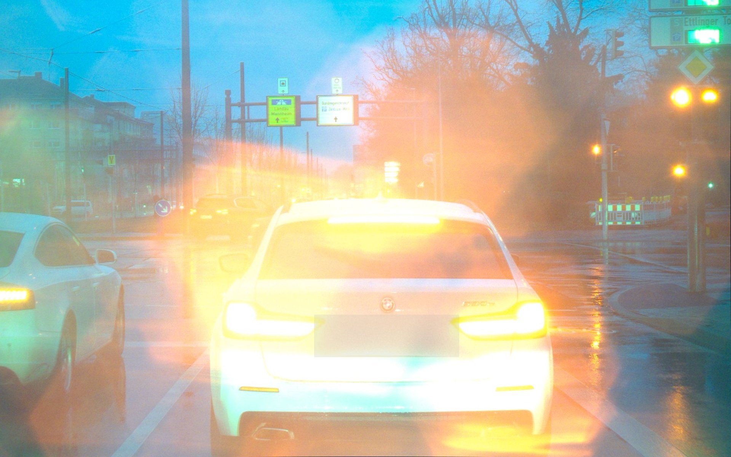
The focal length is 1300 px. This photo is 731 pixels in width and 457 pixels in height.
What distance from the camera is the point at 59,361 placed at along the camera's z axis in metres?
8.89

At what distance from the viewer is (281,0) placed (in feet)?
236

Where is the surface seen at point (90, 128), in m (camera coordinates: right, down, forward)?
(-9.94, -3.47, 47.62)

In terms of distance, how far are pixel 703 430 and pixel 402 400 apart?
1.40 metres

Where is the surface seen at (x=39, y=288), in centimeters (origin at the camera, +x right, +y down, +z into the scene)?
(-217, 43, 872)

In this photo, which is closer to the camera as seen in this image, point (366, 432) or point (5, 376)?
point (366, 432)

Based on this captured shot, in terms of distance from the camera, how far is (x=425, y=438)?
617 cm

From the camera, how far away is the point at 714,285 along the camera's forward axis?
6.11m

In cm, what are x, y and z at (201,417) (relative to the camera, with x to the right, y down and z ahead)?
(-76, 90, 610)

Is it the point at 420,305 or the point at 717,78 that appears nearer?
the point at 420,305

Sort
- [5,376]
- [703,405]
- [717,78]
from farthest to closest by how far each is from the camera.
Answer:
[717,78], [5,376], [703,405]

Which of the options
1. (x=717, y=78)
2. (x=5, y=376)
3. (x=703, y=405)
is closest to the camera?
(x=703, y=405)

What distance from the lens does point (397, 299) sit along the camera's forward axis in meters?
6.23

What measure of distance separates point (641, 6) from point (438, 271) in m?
14.5

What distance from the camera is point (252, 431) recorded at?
619 cm

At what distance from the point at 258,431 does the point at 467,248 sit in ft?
4.31

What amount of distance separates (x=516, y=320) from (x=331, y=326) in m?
0.88

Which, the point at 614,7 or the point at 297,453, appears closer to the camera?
the point at 297,453

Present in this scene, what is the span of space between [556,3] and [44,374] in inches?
516

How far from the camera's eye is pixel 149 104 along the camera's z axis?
48.0 meters

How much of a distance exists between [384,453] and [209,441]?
82 centimetres

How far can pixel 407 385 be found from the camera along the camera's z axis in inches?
244

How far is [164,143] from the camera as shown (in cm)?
5238
